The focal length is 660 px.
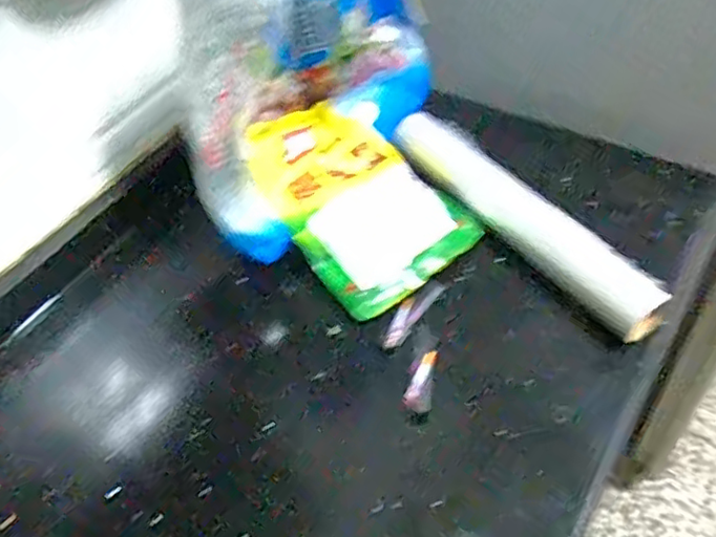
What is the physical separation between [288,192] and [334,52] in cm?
13.7

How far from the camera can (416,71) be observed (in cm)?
66.8

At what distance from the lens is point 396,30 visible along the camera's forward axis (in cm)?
60.1

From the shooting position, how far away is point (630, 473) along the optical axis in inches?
48.70

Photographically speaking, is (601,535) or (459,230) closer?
(459,230)

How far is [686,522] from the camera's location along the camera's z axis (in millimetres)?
1184

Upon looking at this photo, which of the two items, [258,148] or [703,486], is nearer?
[258,148]

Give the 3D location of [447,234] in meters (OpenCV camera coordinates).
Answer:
(0.083, -0.031, 0.608)

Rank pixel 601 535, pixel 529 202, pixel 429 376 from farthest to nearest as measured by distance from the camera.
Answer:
pixel 601 535
pixel 529 202
pixel 429 376

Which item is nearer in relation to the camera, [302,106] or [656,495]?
[302,106]

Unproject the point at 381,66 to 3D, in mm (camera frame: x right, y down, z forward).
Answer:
(24, -204, 666)

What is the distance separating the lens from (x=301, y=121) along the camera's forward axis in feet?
2.030

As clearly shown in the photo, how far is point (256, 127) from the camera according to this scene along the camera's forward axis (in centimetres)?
57.6

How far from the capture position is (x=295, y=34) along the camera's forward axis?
1.866 feet

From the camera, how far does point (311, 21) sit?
1.871 feet

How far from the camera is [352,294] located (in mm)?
563

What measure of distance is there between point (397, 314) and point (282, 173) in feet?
0.557

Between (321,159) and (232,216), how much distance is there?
10.6cm

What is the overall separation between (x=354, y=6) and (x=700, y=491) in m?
1.114

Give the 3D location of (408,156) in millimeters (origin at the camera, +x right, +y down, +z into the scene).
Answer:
(49, -108, 640)

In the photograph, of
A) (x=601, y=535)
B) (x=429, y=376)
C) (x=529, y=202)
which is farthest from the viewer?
(x=601, y=535)

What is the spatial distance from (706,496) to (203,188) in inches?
44.12

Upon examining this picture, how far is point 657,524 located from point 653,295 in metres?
0.849
